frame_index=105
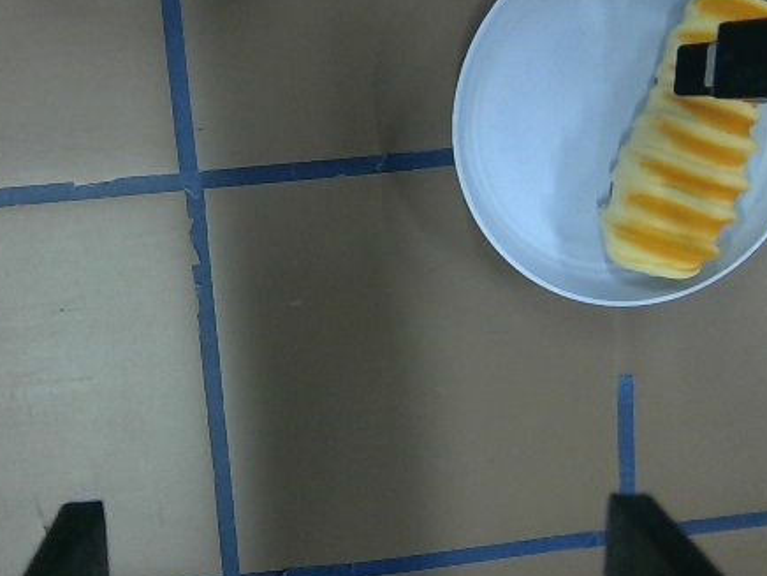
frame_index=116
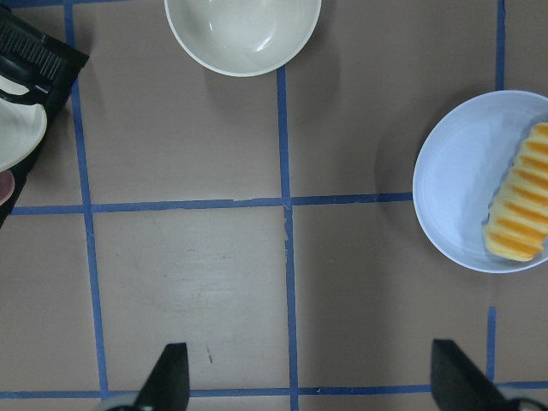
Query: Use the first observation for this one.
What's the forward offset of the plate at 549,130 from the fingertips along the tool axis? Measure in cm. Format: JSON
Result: {"value_cm": 30.2}
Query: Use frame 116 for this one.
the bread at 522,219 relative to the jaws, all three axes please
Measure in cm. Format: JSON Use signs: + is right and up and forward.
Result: {"right_cm": 24.7, "up_cm": 1.5, "forward_cm": 26.5}
